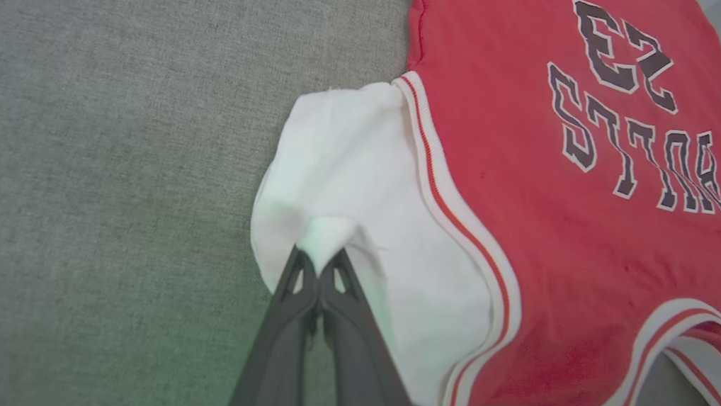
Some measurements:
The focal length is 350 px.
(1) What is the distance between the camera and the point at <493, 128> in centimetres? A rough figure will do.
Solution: 18 centimetres.
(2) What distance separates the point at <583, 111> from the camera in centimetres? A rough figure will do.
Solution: 21 centimetres.
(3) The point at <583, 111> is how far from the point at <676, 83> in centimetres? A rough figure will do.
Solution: 11 centimetres.
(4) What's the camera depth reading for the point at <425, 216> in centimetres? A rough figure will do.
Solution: 15 centimetres.
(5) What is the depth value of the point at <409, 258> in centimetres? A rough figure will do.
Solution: 14 centimetres.
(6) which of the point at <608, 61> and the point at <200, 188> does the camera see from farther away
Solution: The point at <608, 61>.
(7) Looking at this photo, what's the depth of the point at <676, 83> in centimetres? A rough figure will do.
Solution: 25 centimetres.
